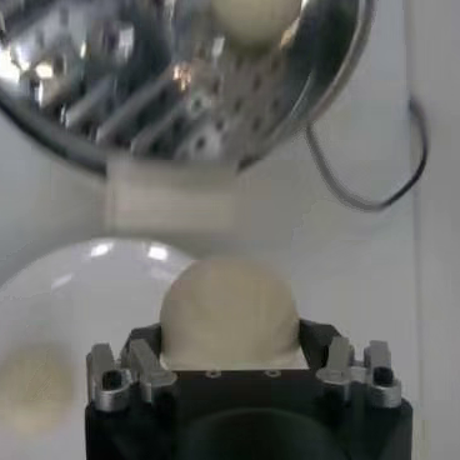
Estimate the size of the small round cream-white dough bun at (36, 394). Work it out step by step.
Real size ≈ 8.5 cm
Edge pixels: (3, 361), (62, 421)
Size in the image = √((62 - 3)² + (421 - 361)²) = 84 px
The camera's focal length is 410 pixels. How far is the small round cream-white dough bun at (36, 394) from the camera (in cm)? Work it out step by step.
Depth = focal length × real size / size in the image = 410 × 8.5 / 84 = 41.5 cm
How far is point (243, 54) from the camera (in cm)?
33.7
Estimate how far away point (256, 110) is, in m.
0.339
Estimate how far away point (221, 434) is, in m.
0.127
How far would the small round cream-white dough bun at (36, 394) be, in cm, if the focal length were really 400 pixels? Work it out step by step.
Depth = focal length × real size / size in the image = 400 × 8.5 / 84 = 40.5 cm
